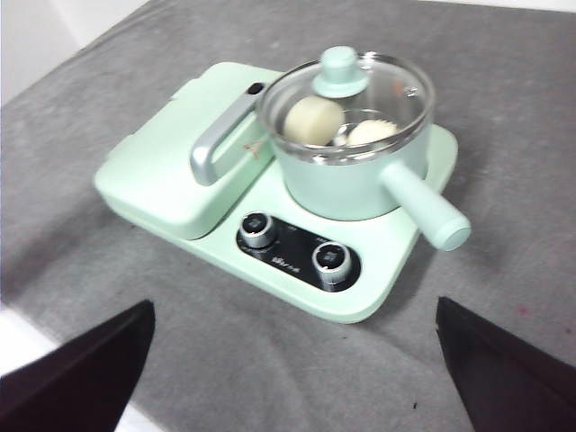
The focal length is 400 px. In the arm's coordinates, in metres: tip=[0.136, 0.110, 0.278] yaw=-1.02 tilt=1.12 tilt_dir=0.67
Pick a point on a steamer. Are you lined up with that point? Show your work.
Steamer: pixel (346, 172)
Spot straight below the gripper: below the image
Gap right in the image: about 0.014 m
Gap up in the image: about 0.196 m
Image right, in the arm's axes = (cos(yaw), sin(yaw)) = (cos(-1.02), sin(-1.02)) = (0.523, -0.852)
Image up, in the arm's axes = (-sin(yaw), cos(yaw)) = (0.852, 0.523)
Move = gap right * image right + gap up * image up = 0.014 * (0.523, -0.852) + 0.196 * (0.852, 0.523) = (0.174, 0.091) m
Goal = tip + move = (0.136, 0.110) + (0.174, 0.091) = (0.310, 0.201) m
Distance to move = sqrt(0.174^2 + 0.091^2) = 0.196 m
Lined up (within 0.02 m)? 0.196 >= 0.02, so no
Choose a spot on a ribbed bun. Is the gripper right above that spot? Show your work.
Ribbed bun: pixel (371, 132)
Spot straight below the gripper: below the image
Gap right in the image: about 0.040 m
Gap up in the image: about 0.247 m
Image right, in the arm's axes = (cos(yaw), sin(yaw)) = (cos(-1.02), sin(-1.02)) = (0.523, -0.852)
Image up, in the arm's axes = (-sin(yaw), cos(yaw)) = (0.852, 0.523)
Move = gap right * image right + gap up * image up = 0.040 * (0.523, -0.852) + 0.247 * (0.852, 0.523) = (0.231, 0.095) m
Goal = tip + move = (0.136, 0.110) + (0.231, 0.095) = (0.367, 0.205) m
Distance to move = sqrt(0.231^2 + 0.095^2) = 0.250 m
Lined up (within 0.02 m)? 0.250 >= 0.02, so no
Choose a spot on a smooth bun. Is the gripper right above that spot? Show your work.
Smooth bun: pixel (314, 120)
Spot straight below the gripper: below the image
Gap right in the image: about -0.011 m
Gap up in the image: about 0.276 m
Image right, in the arm's axes = (cos(yaw), sin(yaw)) = (cos(-1.02), sin(-1.02)) = (0.523, -0.852)
Image up, in the arm's axes = (-sin(yaw), cos(yaw)) = (0.852, 0.523)
Move = gap right * image right + gap up * image up = -0.011 * (0.523, -0.852) + 0.276 * (0.852, 0.523) = (0.229, 0.154) m
Goal = tip + move = (0.136, 0.110) + (0.229, 0.154) = (0.365, 0.264) m
Distance to move = sqrt(0.229^2 + 0.154^2) = 0.276 m
Lined up (within 0.02 m)? 0.276 >= 0.02, so no
